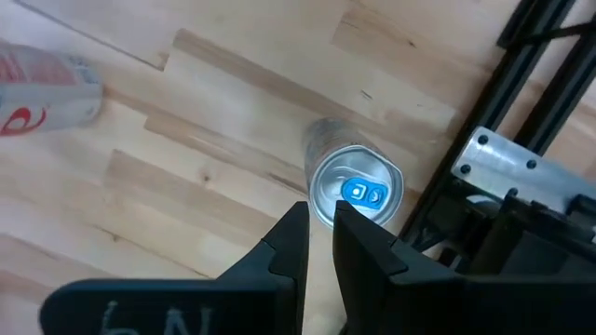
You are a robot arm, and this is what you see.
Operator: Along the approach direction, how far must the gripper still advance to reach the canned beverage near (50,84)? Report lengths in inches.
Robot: 4.9in.
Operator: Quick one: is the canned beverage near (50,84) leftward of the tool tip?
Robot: Yep.
